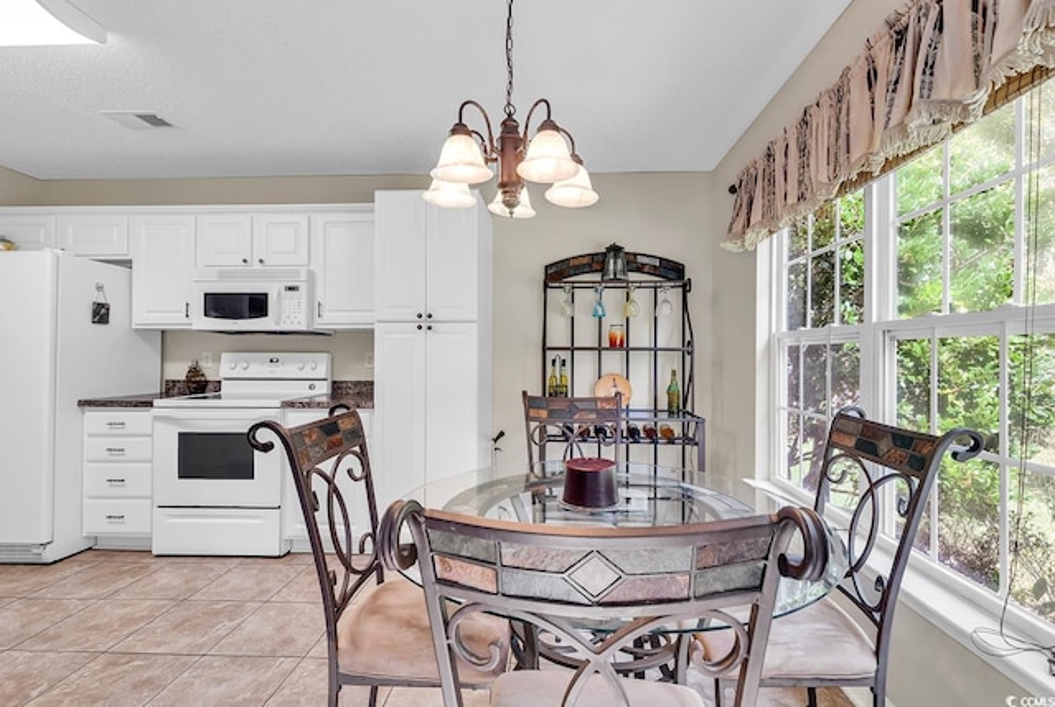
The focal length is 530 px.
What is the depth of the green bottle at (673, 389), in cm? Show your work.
Edge pixels: (672, 369), (675, 414)
Physical span ≈ 30.4 cm
Span in the image = √((675 − 672)² + (414 − 369)²) = 45 px
Depth = focal length × physical span ÷ span in the image = 530 × 30.4 ÷ 45 = 358.0 cm
